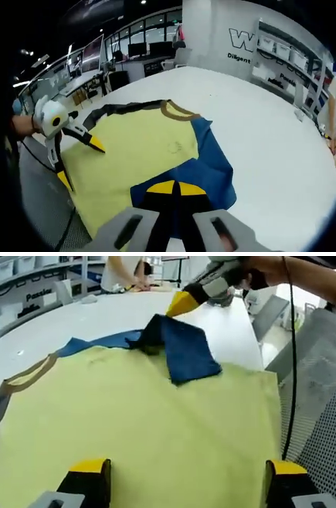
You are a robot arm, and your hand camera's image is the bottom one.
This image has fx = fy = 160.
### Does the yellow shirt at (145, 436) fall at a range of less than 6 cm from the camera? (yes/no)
no

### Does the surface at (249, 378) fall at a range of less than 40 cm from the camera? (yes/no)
yes

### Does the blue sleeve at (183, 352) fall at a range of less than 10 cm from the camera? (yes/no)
no

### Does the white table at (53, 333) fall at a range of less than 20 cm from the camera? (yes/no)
no

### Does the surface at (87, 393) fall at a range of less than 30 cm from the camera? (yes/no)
yes

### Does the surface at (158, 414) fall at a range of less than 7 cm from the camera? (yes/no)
no

